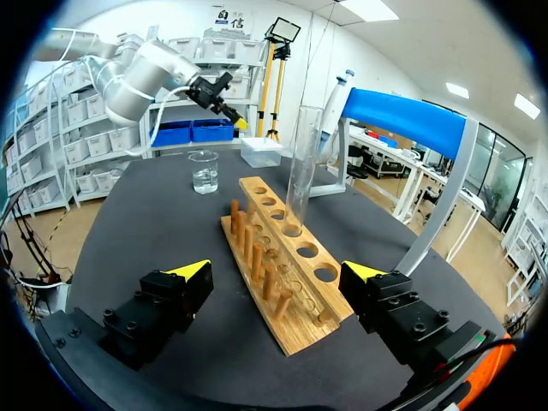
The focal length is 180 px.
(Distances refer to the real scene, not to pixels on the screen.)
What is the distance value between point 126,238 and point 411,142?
159.43 inches

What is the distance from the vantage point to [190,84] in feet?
1.107

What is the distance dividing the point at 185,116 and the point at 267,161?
6.296ft

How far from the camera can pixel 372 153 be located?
9.631 feet

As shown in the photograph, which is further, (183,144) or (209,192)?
(183,144)

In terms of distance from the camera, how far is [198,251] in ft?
0.822

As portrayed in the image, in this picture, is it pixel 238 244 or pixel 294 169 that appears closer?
pixel 294 169

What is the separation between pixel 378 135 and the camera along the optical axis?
70.59 inches

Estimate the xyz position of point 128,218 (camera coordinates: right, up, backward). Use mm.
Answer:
(-305, -38, -273)

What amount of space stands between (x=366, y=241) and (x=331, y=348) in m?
0.217

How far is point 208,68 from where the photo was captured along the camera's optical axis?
1.490 m

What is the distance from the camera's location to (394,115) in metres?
0.219

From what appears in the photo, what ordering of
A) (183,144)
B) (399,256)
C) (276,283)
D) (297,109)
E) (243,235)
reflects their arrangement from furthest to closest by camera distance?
(297,109), (183,144), (399,256), (243,235), (276,283)

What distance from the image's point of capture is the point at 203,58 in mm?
1167

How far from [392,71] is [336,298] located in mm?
4718

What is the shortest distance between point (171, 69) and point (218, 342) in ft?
1.507

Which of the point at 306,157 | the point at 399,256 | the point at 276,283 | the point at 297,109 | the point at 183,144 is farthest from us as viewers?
the point at 297,109

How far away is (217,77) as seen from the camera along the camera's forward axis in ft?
4.205

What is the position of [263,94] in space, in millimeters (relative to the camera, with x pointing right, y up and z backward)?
(-138, 1008, -1516)

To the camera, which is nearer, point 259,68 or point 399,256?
point 399,256

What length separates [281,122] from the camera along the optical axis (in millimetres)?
2419

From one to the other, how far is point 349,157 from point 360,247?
7.347 ft

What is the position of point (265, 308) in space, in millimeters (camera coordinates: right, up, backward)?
(-13, -121, -176)
